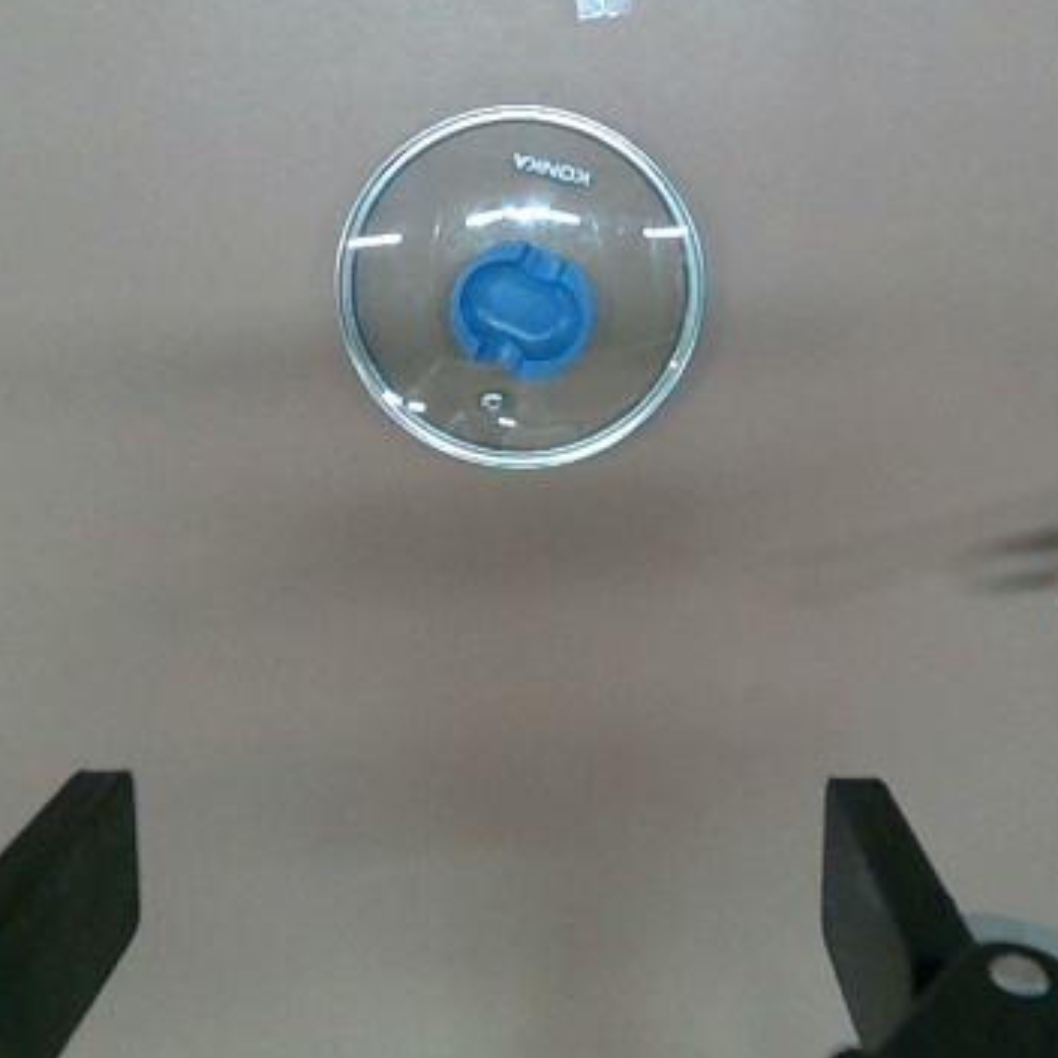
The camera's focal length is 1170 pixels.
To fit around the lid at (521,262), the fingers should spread 17cm.
